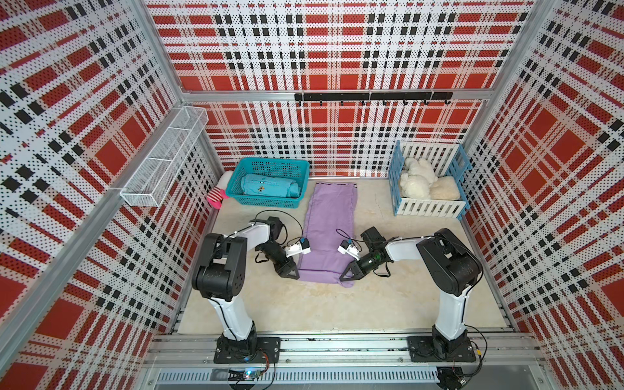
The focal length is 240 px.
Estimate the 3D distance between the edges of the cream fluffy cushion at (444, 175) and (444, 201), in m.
0.14
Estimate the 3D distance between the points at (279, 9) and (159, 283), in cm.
96.5
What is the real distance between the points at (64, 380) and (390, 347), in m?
0.81
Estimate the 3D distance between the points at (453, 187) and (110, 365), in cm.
133.3
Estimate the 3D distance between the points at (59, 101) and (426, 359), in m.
1.14
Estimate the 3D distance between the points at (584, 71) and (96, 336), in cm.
140.8
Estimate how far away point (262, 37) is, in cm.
77.8
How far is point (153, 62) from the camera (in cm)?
79.1
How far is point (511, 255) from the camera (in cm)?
86.3
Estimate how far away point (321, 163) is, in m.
1.24
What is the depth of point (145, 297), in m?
0.74
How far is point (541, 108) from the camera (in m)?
0.74
